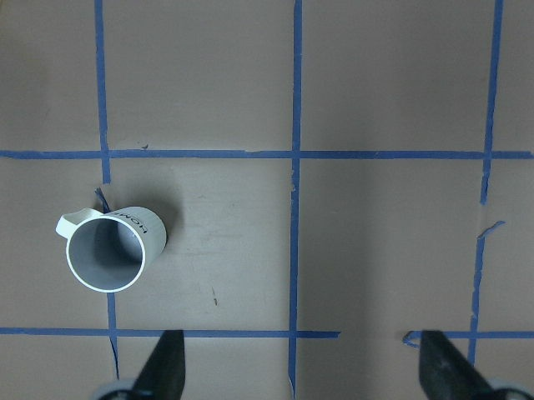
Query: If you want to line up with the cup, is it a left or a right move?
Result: Left.
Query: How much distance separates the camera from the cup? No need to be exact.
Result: Approximately 19 in.
